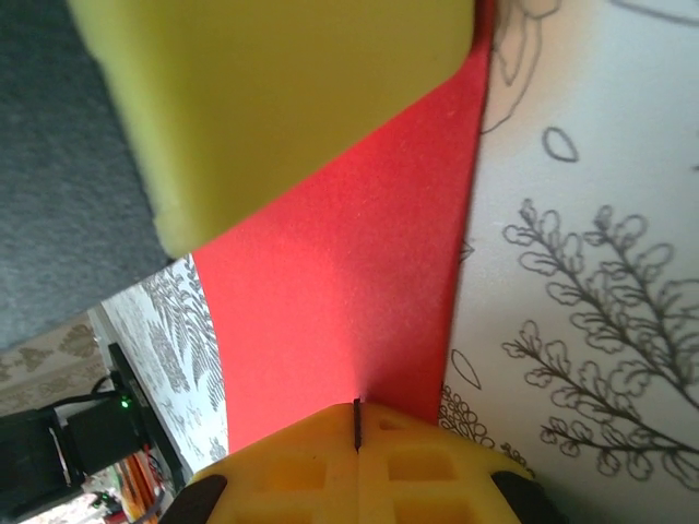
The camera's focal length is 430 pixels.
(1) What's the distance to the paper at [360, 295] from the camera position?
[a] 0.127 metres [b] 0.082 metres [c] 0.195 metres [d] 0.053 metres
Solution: [b] 0.082 metres
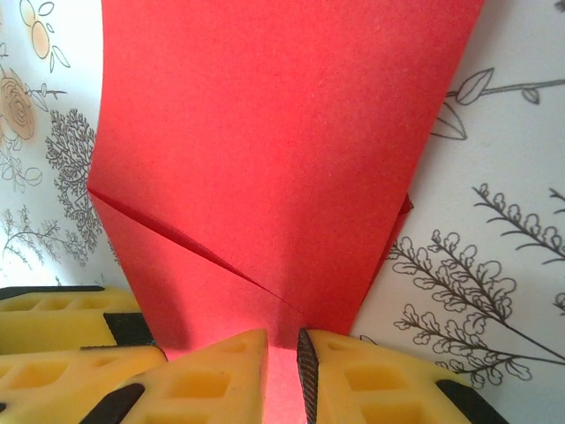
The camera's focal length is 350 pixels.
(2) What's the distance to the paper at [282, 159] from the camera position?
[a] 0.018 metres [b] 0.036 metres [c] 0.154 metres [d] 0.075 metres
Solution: [d] 0.075 metres
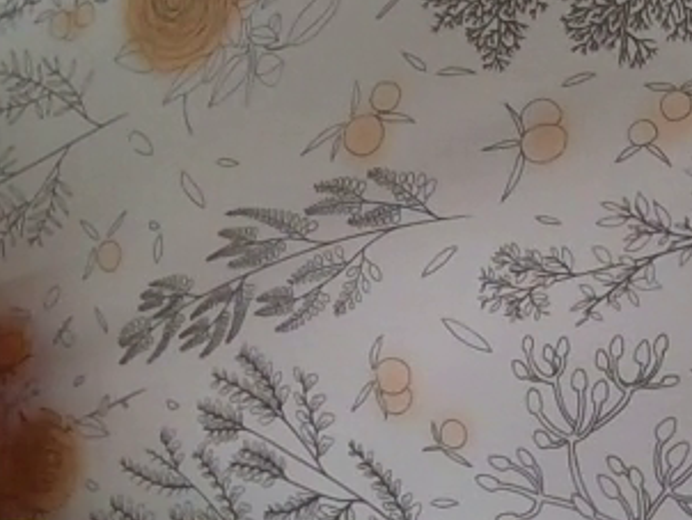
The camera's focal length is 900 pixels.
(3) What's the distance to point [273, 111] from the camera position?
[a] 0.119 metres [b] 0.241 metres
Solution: [b] 0.241 metres
